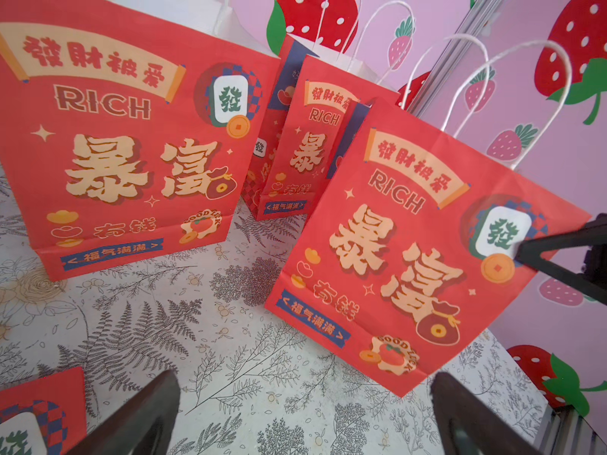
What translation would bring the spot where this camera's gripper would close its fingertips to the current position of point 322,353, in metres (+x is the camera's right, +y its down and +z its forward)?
(0.024, 0.117, 0.266)

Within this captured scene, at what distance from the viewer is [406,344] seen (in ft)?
0.892

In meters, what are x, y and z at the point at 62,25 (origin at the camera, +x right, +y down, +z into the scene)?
(-0.144, -0.114, 0.163)

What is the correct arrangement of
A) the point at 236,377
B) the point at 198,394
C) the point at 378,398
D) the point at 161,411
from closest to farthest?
the point at 161,411
the point at 198,394
the point at 236,377
the point at 378,398

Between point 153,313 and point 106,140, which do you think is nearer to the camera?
point 106,140

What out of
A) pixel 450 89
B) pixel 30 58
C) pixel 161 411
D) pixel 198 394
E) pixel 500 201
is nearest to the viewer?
pixel 161 411

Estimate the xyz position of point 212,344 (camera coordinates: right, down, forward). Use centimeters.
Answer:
(-11.1, 13.5, 31.3)

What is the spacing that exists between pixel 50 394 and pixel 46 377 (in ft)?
0.050

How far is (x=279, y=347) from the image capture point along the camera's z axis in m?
0.342

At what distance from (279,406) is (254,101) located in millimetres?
320

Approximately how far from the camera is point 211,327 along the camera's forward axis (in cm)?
32.6

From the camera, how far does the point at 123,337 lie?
284 mm

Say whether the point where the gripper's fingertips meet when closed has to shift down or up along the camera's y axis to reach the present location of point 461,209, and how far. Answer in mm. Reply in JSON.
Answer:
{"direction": "up", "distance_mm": 68}

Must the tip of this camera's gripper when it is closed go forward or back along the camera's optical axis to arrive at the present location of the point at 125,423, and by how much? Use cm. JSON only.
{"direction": "back", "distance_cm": 3.2}

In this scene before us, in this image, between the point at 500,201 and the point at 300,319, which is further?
the point at 300,319

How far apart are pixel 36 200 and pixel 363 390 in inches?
16.04

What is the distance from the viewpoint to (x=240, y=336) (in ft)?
1.091

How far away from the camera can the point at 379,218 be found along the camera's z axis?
0.801 feet

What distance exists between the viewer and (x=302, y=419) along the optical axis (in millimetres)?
296

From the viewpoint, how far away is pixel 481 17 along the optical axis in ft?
1.901

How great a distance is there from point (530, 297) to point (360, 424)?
0.494 m

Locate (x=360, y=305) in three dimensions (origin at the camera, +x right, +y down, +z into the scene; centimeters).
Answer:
(6.4, 8.2, 27.9)

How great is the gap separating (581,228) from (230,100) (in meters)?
0.321

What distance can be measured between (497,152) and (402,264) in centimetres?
52.5

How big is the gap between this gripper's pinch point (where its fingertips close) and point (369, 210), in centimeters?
17.7

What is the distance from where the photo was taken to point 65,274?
294 mm

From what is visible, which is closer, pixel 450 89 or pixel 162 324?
pixel 162 324
